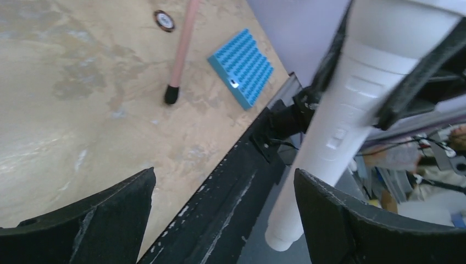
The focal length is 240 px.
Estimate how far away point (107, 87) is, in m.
0.28
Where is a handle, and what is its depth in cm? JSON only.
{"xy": [341, 126], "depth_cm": 13.4}
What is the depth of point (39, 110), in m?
0.22
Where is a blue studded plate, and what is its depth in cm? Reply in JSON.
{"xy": [241, 69], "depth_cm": 49.4}
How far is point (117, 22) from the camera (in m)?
0.32
